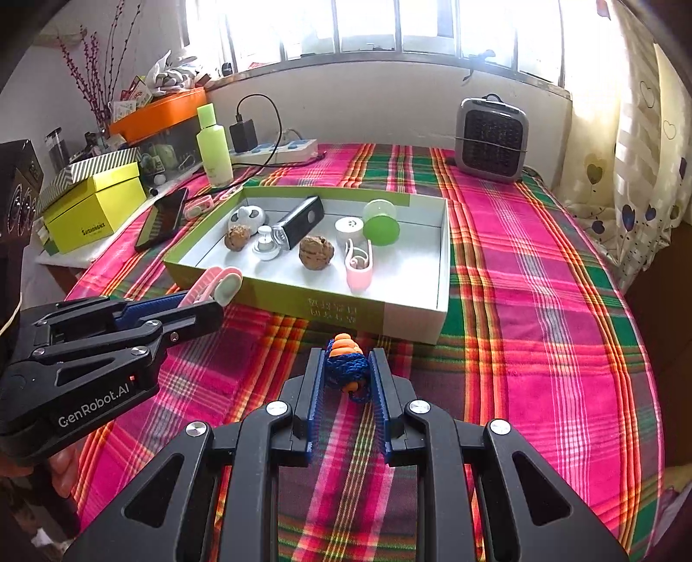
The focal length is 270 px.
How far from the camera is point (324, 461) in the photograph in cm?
12.5

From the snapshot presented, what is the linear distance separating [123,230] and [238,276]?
0.421 metres

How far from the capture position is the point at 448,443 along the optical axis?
0.060m

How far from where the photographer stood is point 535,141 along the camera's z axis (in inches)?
17.80

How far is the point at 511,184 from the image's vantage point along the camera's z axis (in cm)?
35.7

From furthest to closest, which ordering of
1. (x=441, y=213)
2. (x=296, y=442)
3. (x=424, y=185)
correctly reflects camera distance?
(x=424, y=185) → (x=441, y=213) → (x=296, y=442)

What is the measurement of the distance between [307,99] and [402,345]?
62.2 centimetres

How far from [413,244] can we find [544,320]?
0.141 m

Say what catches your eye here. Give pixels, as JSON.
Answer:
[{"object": "yellow box", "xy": [95, 207]}]

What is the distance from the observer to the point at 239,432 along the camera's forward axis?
6.7cm

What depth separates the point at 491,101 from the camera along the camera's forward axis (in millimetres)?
284

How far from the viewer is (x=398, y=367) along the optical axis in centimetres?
16.2

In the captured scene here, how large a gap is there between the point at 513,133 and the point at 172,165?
725 mm

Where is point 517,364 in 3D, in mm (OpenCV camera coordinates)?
(121, 51, 152)

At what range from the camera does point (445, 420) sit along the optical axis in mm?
70

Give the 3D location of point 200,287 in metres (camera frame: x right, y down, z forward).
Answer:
(-0.086, -0.002, 0.143)

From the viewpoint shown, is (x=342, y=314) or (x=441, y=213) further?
(x=441, y=213)

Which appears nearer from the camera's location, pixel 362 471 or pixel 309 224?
pixel 362 471
